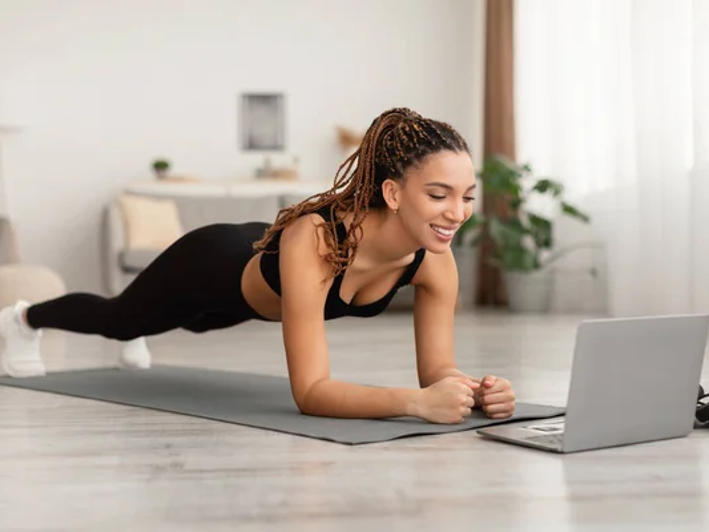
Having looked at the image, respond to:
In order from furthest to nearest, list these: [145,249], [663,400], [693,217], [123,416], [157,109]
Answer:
[157,109]
[145,249]
[693,217]
[123,416]
[663,400]

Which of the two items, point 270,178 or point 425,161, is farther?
point 270,178

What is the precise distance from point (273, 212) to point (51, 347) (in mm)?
2988

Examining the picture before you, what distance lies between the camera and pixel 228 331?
6.35 metres

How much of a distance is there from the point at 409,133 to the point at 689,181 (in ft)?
12.5

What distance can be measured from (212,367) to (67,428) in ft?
4.94

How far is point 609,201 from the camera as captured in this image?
6.90m

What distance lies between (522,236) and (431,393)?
5301 millimetres

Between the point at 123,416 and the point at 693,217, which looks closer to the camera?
the point at 123,416

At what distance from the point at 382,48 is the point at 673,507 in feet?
23.4

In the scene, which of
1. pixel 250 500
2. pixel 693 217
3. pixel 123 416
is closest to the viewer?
pixel 250 500

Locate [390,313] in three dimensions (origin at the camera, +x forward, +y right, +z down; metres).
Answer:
(7.84, 0.23, 0.30)

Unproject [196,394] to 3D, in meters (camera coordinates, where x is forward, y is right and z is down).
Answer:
(3.20, -0.41, 0.34)

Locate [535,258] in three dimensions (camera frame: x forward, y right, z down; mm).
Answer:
(7657, 1133, -46)

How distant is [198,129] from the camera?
848 centimetres

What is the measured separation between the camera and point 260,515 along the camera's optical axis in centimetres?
170

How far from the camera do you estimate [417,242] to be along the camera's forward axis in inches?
98.4

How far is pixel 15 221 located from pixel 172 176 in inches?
44.0

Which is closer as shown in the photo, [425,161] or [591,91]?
[425,161]

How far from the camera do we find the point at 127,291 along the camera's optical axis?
3.15 metres

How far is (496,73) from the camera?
8238 mm

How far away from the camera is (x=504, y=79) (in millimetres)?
8215

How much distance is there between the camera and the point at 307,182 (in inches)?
316
